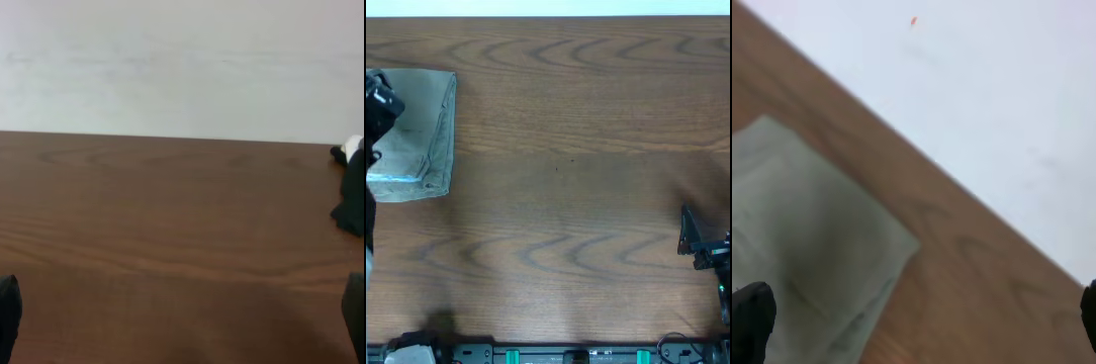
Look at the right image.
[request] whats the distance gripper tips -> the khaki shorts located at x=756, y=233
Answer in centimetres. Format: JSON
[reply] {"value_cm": 29.2}
